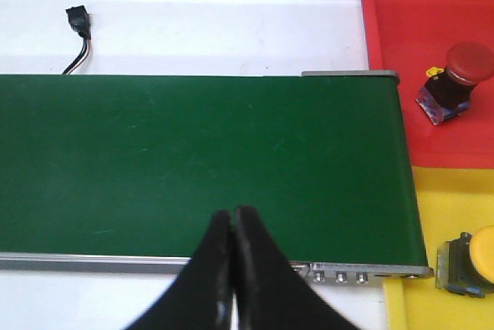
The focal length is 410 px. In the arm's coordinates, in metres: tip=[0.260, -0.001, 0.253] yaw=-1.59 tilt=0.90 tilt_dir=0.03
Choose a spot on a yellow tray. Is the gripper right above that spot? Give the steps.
Yellow tray: at (460, 200)
Spot straight below the gripper: (258, 315)
Gap right in the picture ≈ 0.174 m
Gap up in the picture ≈ 0.094 m
Picture right, in the arm's axes = (cos(yaw), sin(yaw)) = (cos(-1.59), sin(-1.59)) = (-0.019, -1.000)
Picture up, in the arm's axes = (-sin(yaw), cos(yaw)) = (1.000, -0.019)
Move = gap right × picture right + gap up × picture up = 0.174 × (-0.019, -1.000) + 0.094 × (1.000, -0.019) = (0.091, -0.176) m
Target = tip + move = (0.260, -0.001) + (0.091, -0.176) = (0.351, -0.177) m
Length of the move = √(0.091² + (-0.176)²) = 0.198 m
Lined up (within 0.02 m)? 0.198 ≥ 0.02, so no
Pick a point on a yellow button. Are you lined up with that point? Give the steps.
Yellow button: at (486, 243)
Spot straight below the gripper: (258, 315)
Gap right in the picture ≈ 0.148 m
Gap up in the picture ≈ 0.039 m
Picture right, in the arm's axes = (cos(yaw), sin(yaw)) = (cos(-1.59), sin(-1.59)) = (-0.019, -1.000)
Picture up, in the arm's axes = (-sin(yaw), cos(yaw)) = (1.000, -0.019)
Move = gap right × picture right + gap up × picture up = 0.148 × (-0.019, -1.000) + 0.039 × (1.000, -0.019) = (0.036, -0.149) m
Target = tip + move = (0.260, -0.001) + (0.036, -0.149) = (0.296, -0.150) m
Length of the move = √(0.036² + (-0.149)²) = 0.153 m
Lined up (within 0.02 m)? 0.153 ≥ 0.02, so no
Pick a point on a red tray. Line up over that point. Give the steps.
Red tray: at (426, 2)
Spot straight below the gripper: (258, 315)
Gap right in the picture ≈ 0.198 m
Gap up in the picture ≈ 0.319 m
Picture right, in the arm's axes = (cos(yaw), sin(yaw)) = (cos(-1.59), sin(-1.59)) = (-0.019, -1.000)
Picture up, in the arm's axes = (-sin(yaw), cos(yaw)) = (1.000, -0.019)
Move = gap right × picture right + gap up × picture up = 0.198 × (-0.019, -1.000) + 0.319 × (1.000, -0.019) = (0.315, -0.204) m
Target = tip + move = (0.260, -0.001) + (0.315, -0.204) = (0.575, -0.205) m
Length of the move = √(0.315² + (-0.204)²) = 0.375 m
Lined up before the move (within 0.02 m)? 0.375 ≥ 0.02, so no
